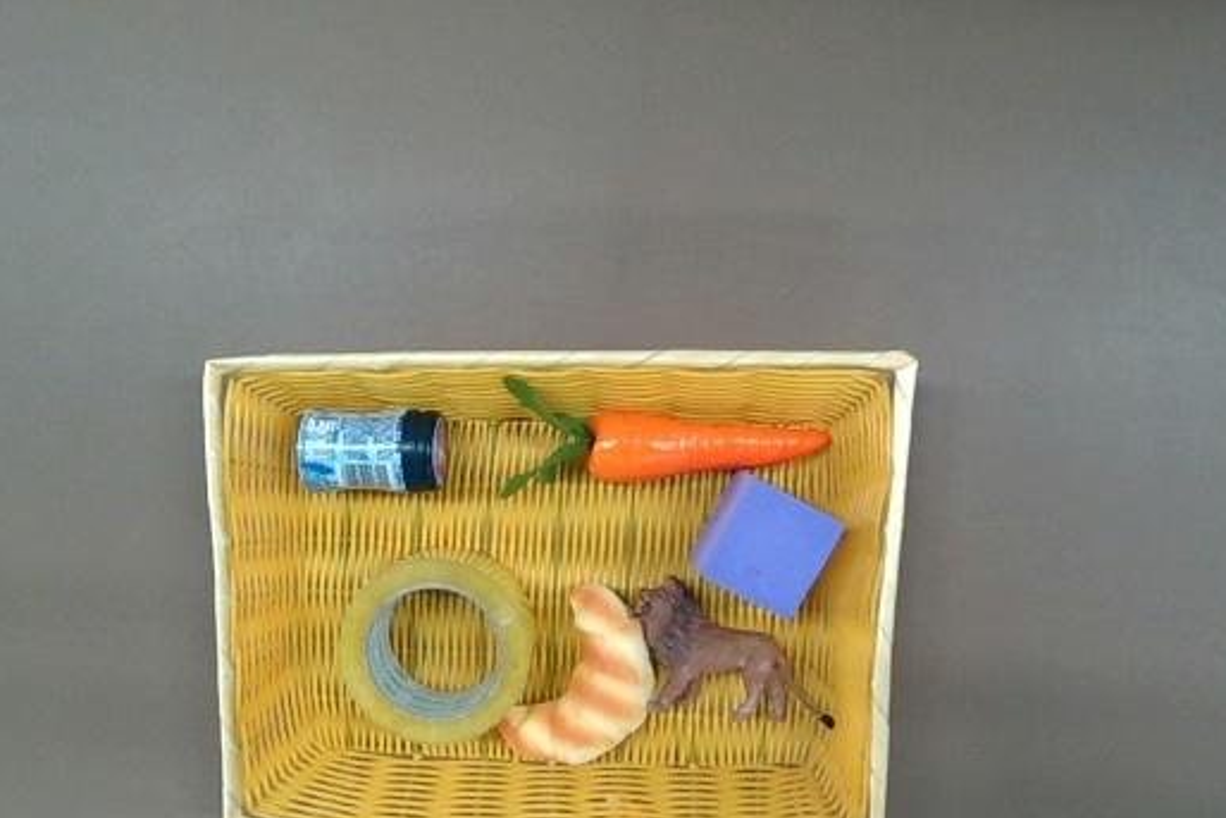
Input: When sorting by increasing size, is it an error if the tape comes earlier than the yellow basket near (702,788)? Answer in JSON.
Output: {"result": "no"}
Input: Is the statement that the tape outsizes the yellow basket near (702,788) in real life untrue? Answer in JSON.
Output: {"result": "yes"}
